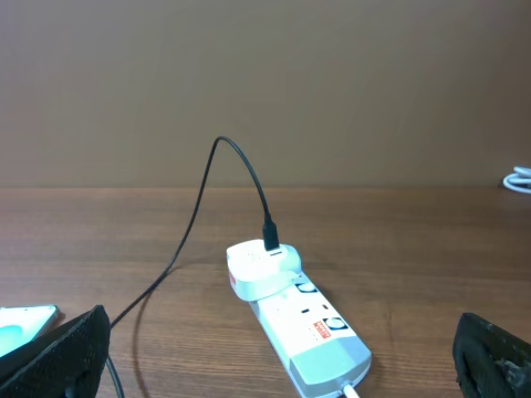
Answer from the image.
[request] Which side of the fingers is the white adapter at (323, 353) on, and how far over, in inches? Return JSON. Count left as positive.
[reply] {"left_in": -1.3}
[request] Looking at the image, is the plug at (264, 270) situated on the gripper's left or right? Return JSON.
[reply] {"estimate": "left"}
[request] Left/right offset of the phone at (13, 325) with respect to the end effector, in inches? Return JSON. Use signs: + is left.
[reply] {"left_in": 10.4}
